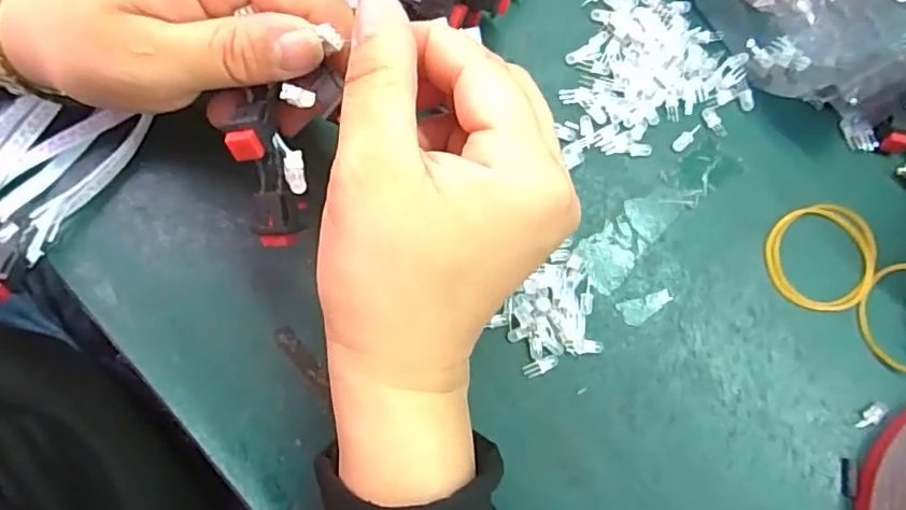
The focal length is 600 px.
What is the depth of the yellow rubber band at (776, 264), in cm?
26.2
